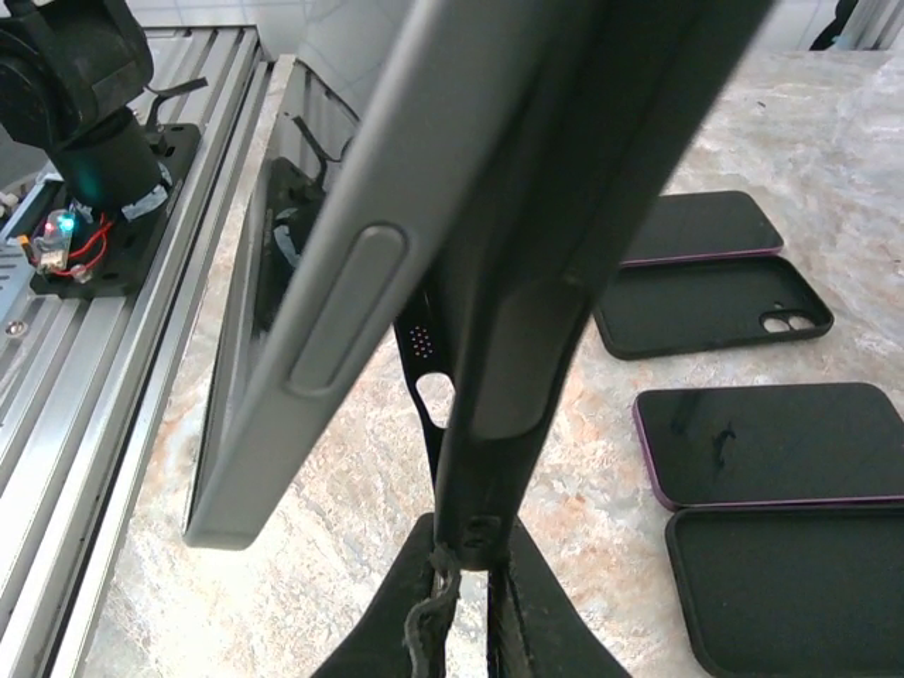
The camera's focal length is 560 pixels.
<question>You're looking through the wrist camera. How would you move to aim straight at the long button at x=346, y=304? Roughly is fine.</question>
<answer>left by 1 in / up by 2 in</answer>
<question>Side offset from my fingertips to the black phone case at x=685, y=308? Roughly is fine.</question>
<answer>right by 6 in</answer>
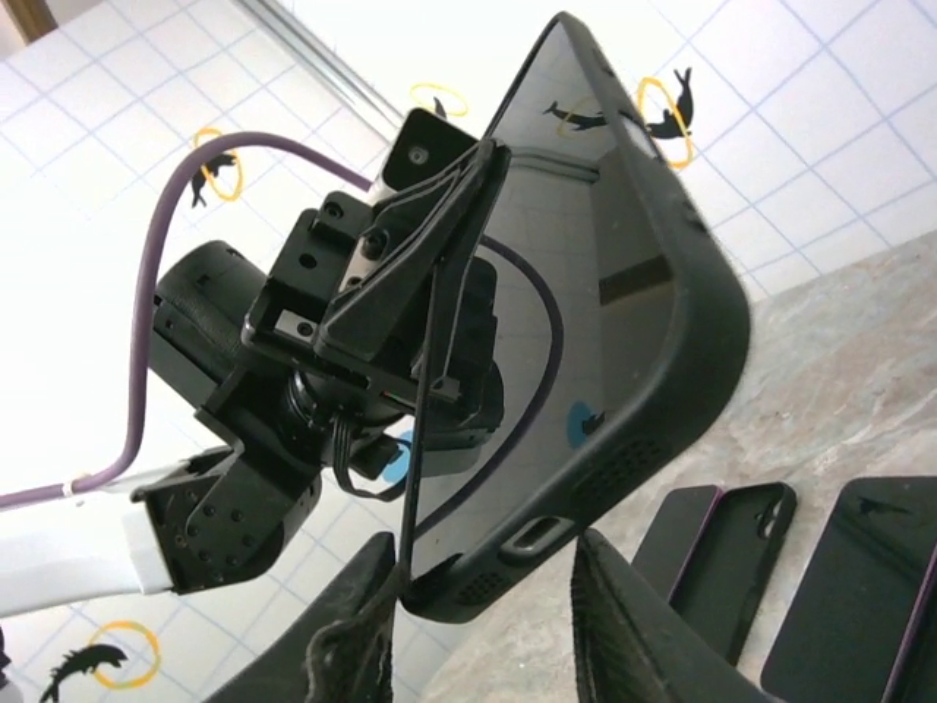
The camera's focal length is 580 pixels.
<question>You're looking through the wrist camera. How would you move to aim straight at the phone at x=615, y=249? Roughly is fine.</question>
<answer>right by 1 in / up by 2 in</answer>
